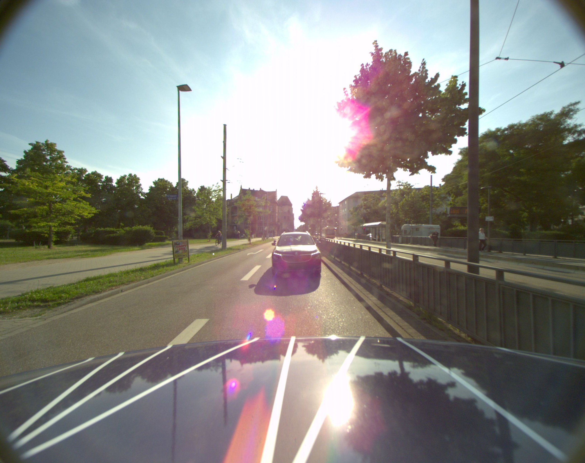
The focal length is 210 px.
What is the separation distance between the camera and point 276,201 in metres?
77.5

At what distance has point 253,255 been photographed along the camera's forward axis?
51.2 ft

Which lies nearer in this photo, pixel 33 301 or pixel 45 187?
pixel 33 301

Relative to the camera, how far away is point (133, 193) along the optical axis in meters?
37.3

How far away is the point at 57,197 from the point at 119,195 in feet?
72.9

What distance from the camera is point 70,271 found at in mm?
8400

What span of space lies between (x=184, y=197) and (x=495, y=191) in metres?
49.5

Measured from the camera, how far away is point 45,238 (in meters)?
21.8

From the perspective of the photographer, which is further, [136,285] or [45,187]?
[45,187]

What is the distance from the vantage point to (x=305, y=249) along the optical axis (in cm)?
776

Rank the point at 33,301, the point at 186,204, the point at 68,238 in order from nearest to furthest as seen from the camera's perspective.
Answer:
the point at 33,301
the point at 68,238
the point at 186,204

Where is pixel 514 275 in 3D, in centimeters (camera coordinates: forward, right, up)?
(835, 898, -170)

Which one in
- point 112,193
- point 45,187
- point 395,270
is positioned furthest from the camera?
point 112,193

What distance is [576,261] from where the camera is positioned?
10074mm

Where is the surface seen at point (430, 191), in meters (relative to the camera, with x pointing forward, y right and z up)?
(39.62, 26.38, 8.11)

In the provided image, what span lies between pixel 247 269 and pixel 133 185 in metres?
39.7

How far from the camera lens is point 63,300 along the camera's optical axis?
17.0ft

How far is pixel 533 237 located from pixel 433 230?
7880 millimetres

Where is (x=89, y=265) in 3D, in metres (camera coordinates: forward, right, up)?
(9.71, -9.63, -1.51)

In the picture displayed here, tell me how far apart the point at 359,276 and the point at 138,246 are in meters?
21.6

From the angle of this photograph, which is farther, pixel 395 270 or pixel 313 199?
pixel 313 199

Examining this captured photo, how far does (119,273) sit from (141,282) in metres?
2.25

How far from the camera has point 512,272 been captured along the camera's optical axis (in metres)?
8.95
